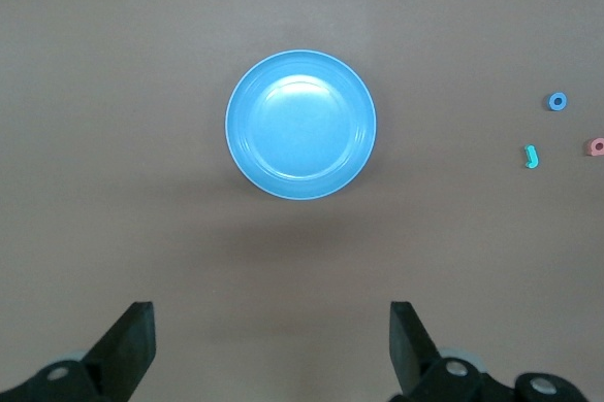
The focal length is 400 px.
| the blue plate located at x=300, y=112 lateral side relative to the gripper | right |
| gripper advance to level with the blue plate | 0.38 metres |
